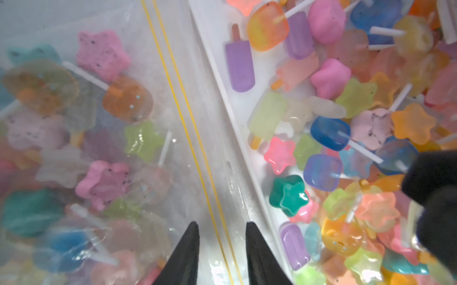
Input: What vertical correction in the tool frame aligns the tool tip with the yellow zip strip at pixel x=151, y=26? Use m. Roughly is fine.
Output: 0.10 m up.
Input: Which gripper-frame move puts the fingers right at the ziploc bag at pixel x=103, y=197? Use m. Roughly is fine.
Output: 0.06 m left, 0.03 m up and 0.00 m back.
Input: What direction, left or right, puts the gripper in line with the yellow zip strip at pixel x=151, y=26?
Output: Left.
